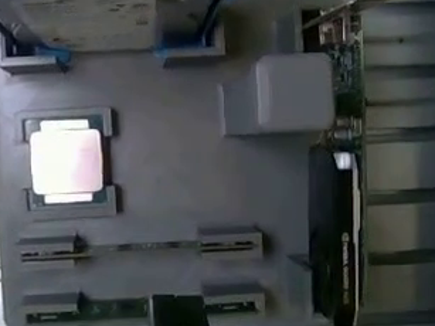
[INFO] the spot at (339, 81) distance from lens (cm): 29.6
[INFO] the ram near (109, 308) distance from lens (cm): 33.2
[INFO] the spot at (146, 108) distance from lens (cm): 34.3
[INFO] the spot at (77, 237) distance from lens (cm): 33.7
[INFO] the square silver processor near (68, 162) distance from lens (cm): 32.3
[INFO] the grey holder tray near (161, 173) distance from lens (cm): 34.6
